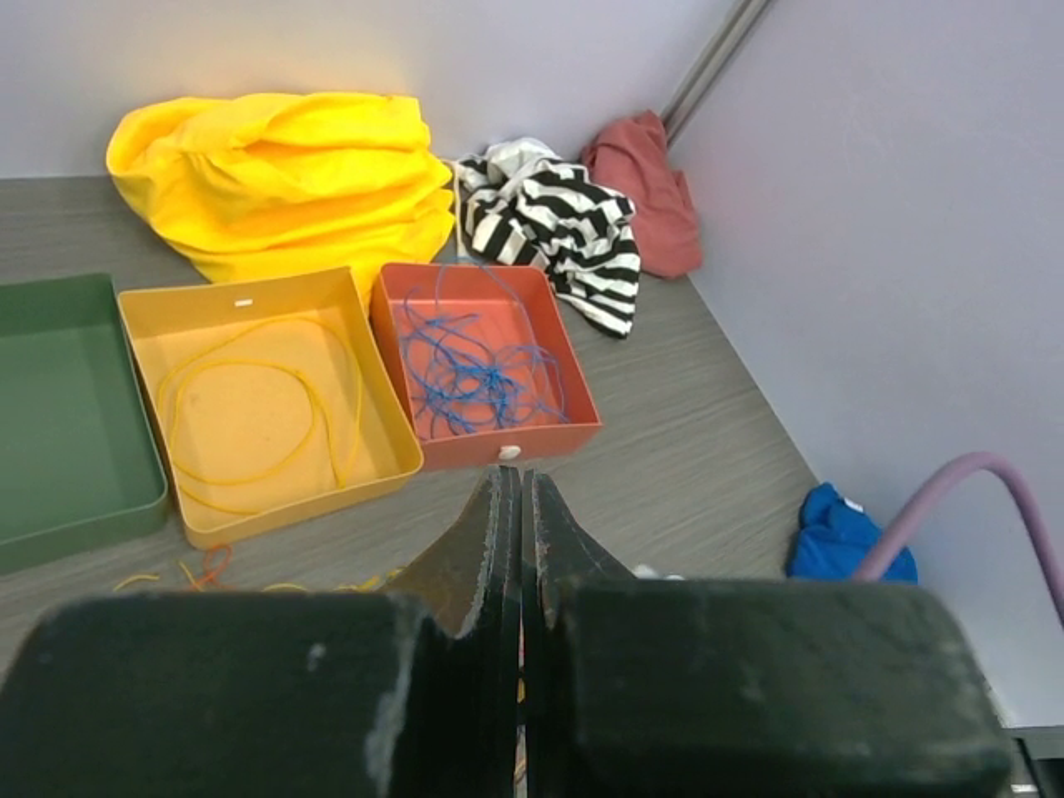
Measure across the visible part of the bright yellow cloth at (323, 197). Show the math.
Real size: about 32.4 cm
Edge pixels: (123, 197), (451, 197)
Size in pixels = 451 - 123 = 328 px
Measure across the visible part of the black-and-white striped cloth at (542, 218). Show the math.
Real size: about 26.2 cm
Edge pixels: (456, 166), (638, 277)
Size in pixels = sqrt((638 - 456)^2 + (277 - 166)^2) = 213 px
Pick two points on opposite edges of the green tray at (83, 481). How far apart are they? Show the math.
Real size: about 21.0 cm
Edge pixels: (83, 276), (83, 551)
Size in pixels = 551 - 276 = 275 px
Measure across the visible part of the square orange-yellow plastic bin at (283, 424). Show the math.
Real size: about 18.5 cm
Edge pixels: (157, 423), (380, 358)
Size in pixels = sqrt((380 - 157)^2 + (423 - 358)^2) = 232 px
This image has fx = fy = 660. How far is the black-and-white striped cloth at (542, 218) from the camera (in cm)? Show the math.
Depth = focal length * real size / size in pixels = 660 * 26.2 / 213 = 81.2 cm
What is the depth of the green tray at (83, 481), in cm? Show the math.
Depth = focal length * real size / size in pixels = 660 * 21.0 / 275 = 50.4 cm
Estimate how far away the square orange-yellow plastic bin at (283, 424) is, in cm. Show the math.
Depth = focal length * real size / size in pixels = 660 * 18.5 / 232 = 52.6 cm
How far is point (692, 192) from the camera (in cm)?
92.7
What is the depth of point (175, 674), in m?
0.031
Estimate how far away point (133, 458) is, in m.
0.504
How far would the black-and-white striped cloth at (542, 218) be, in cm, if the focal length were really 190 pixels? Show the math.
Depth = focal length * real size / size in pixels = 190 * 26.2 / 213 = 23.4 cm
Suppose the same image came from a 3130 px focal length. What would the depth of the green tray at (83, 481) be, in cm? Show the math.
Depth = focal length * real size / size in pixels = 3130 * 21.0 / 275 = 239.0 cm
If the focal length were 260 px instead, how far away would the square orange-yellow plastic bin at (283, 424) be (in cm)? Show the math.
Depth = focal length * real size / size in pixels = 260 * 18.5 / 232 = 20.7 cm
